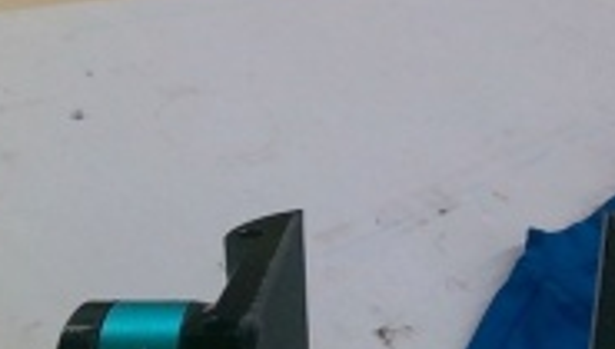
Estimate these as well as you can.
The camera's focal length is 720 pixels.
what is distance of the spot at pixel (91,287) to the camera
Somewhere near 0.230 m.
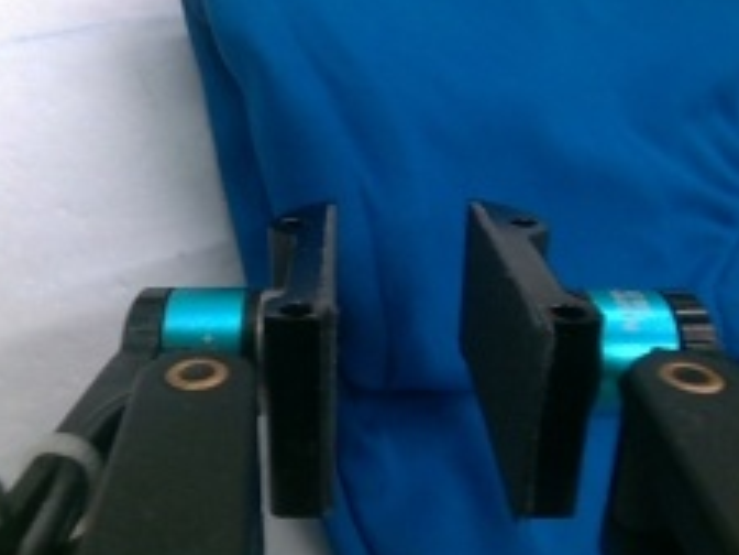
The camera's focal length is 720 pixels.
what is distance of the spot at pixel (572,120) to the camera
Somewhere near 0.167 m.
